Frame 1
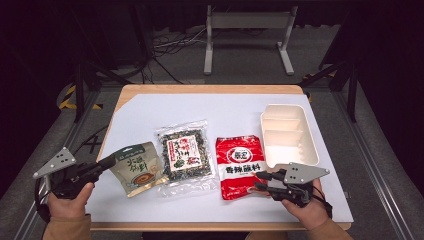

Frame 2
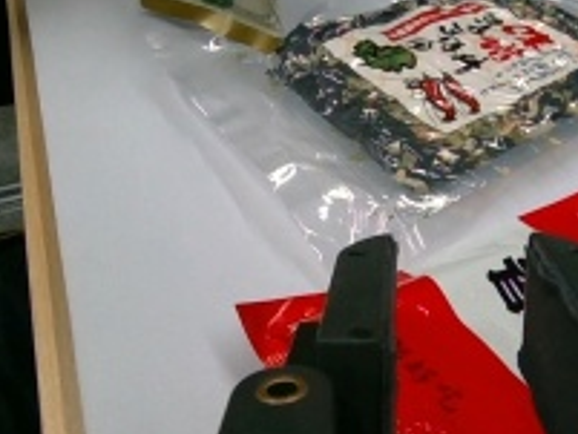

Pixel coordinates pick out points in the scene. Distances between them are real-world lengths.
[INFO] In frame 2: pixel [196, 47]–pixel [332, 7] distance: 9 centimeters
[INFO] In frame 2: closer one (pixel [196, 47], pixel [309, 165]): pixel [309, 165]
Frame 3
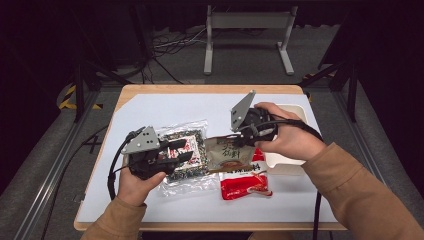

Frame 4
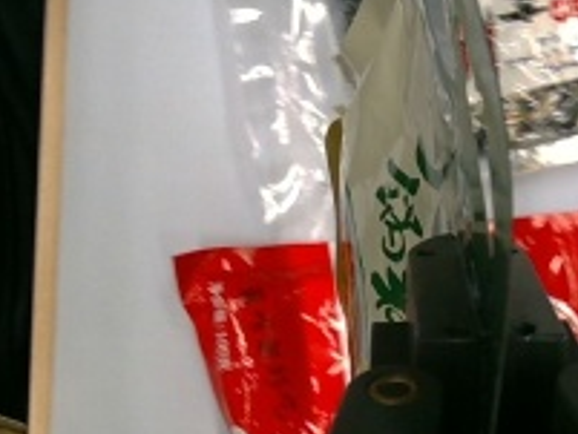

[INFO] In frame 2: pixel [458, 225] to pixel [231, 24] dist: 20 centimeters
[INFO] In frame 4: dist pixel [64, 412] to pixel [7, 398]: 8 centimeters
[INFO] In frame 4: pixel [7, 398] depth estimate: 35 centimeters
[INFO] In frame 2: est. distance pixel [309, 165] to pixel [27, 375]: 17 centimeters
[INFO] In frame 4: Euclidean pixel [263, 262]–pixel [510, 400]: 21 centimeters
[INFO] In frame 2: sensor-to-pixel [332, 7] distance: 40 centimeters
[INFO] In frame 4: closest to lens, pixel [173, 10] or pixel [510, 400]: pixel [510, 400]
